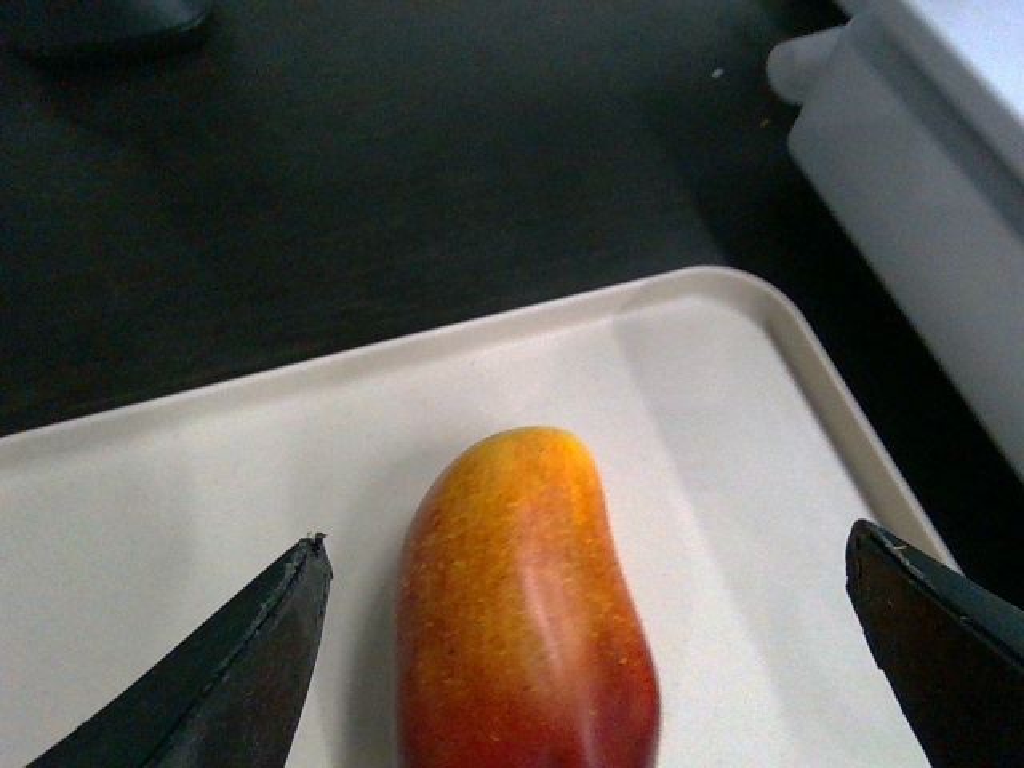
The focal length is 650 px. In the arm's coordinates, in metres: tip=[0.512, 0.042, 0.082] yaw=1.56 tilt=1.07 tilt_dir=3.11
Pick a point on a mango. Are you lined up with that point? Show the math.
Mango: at (524, 655)
Spot straight below the gripper: (563, 613)
Error right in the image: about -0.009 m
Error up in the image: about -0.008 m
Image right, in the arm's axes = (cos(yaw), sin(yaw)) = (cos(1.56), sin(1.56)) = (0.011, 1.000)
Image up, in the arm's axes = (-sin(yaw), cos(yaw)) = (-1.000, 0.011)
Move = error right * image right + error up * image up = -0.009 * (0.011, 1.000) + (-0.008) * (-1.000, 0.011) = (0.008, -0.009) m
Target = tip + move = (0.512, 0.042) + (0.008, -0.009) = (0.520, 0.033) m
Length of the move = sqrt(0.008^2 + (-0.009)^2) = 0.012 m
Lined up (within 0.02 m)? 0.012 < 0.02, so yes
